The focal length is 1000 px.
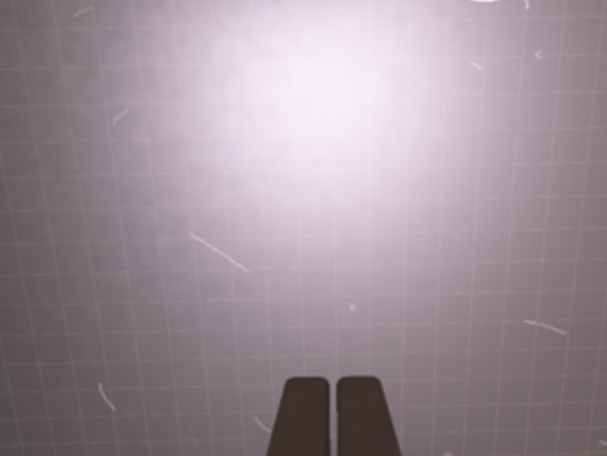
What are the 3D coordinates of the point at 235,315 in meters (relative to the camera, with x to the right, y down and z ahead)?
(-0.018, 0.024, 0.271)

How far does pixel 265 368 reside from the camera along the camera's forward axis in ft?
0.913

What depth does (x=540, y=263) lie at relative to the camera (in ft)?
0.869

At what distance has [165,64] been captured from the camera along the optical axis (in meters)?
0.243

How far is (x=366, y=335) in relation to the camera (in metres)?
0.274

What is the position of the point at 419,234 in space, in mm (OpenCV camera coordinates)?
(30, 2, 261)

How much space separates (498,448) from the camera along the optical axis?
290mm

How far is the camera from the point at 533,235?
0.858ft

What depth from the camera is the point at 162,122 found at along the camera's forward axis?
24.9 centimetres

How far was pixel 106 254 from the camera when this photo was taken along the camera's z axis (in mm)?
264

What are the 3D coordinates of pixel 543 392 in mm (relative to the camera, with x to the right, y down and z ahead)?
(69, 47, 282)

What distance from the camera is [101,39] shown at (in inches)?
9.46
